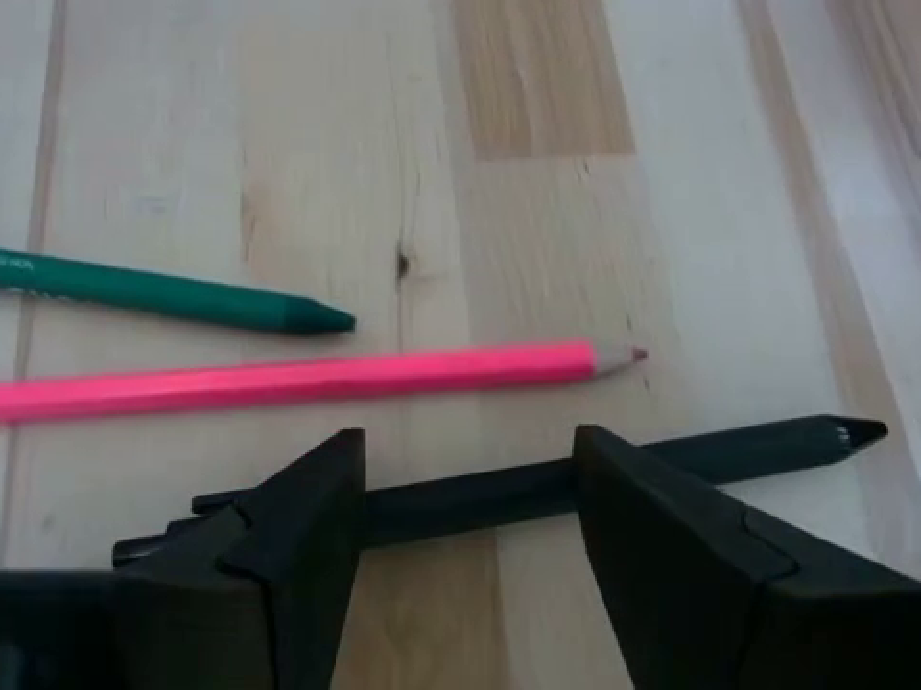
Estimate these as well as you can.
(1) A person faces the camera. To push the pink pencil at x=200, y=384 toward the black pen at x=701, y=457, which way should they slide it, their right or left?
Solution: Left.
(2) Of the left or right border of the picture, which does the pink pencil at x=200, y=384 sit nearer to?
Solution: Left.
(3) Pushing the black pen at x=701, y=457 from its left side in the image, would it travel toward the edge or the middle of the photo?
Solution: The edge.
